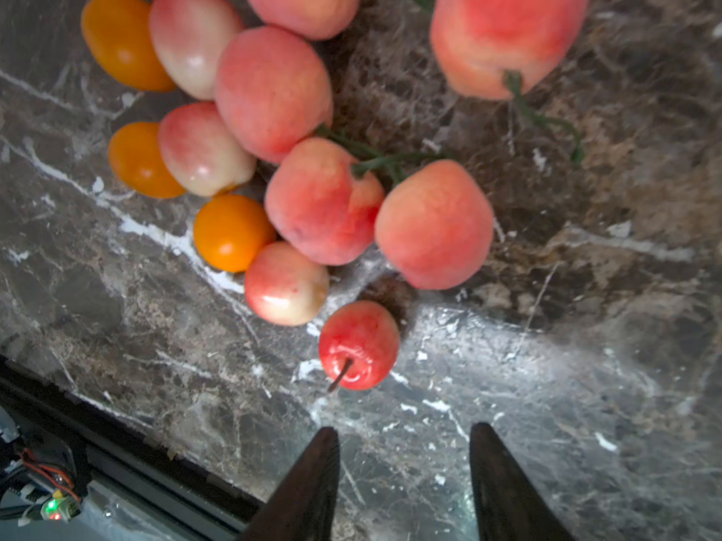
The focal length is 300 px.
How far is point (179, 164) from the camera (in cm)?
12.0
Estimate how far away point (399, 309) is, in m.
0.145
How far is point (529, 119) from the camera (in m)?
0.109
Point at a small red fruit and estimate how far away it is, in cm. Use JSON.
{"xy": [359, 344], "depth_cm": 12.0}
